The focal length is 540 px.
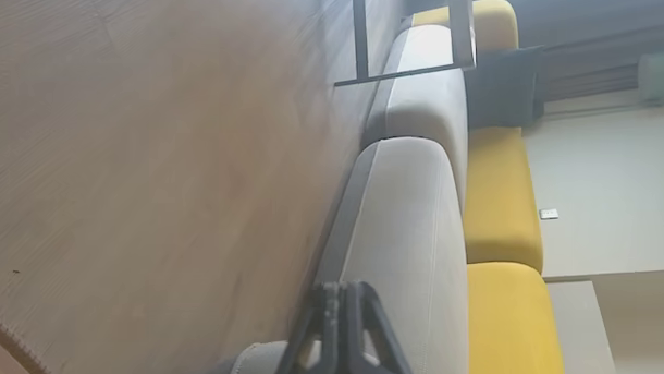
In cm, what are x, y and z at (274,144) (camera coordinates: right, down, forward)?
(-13.8, -10.1, 130.4)

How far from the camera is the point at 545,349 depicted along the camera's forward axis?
189.4cm

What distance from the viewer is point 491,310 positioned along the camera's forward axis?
2056 mm

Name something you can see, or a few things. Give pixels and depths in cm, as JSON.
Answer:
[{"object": "basket", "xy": [21, 366], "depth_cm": 41.0}]

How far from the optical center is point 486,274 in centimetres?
220.7

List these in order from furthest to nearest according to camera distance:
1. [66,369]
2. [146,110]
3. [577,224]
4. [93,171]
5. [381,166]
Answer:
1. [577,224]
2. [381,166]
3. [146,110]
4. [93,171]
5. [66,369]

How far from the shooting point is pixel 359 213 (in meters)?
1.517

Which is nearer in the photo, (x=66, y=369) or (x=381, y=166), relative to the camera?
(x=66, y=369)

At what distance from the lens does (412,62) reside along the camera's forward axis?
7.605 feet

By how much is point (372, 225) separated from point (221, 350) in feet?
2.036

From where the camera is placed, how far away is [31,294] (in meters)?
0.595

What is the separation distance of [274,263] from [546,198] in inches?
95.15

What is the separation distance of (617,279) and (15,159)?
272.4 cm

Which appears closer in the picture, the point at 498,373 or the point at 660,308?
the point at 498,373

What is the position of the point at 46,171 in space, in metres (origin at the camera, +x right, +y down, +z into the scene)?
(-0.339, -0.017, 0.646)

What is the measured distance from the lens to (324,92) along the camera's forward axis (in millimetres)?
1704

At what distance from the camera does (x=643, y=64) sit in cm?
361.2

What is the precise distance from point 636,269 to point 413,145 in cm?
156.2
